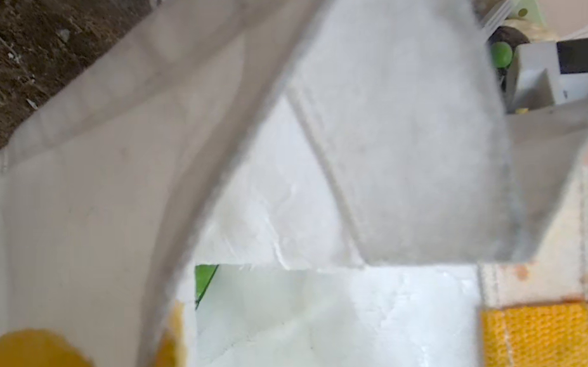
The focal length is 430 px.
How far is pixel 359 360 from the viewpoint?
21.8cm

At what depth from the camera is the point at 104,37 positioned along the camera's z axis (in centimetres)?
27.9

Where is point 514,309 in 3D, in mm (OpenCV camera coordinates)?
(79, 46, 185)

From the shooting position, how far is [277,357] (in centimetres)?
23.1

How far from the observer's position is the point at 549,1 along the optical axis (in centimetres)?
60.0

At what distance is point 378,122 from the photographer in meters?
0.089

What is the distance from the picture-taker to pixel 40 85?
0.239 m

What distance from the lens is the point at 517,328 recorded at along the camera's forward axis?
7.21 inches

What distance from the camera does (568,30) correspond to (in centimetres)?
63.1

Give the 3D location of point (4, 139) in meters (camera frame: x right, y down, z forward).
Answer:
(-0.163, -0.027, 0.216)

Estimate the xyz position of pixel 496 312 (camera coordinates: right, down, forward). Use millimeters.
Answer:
(74, 48, 186)

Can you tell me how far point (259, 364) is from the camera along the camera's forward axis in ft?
0.765
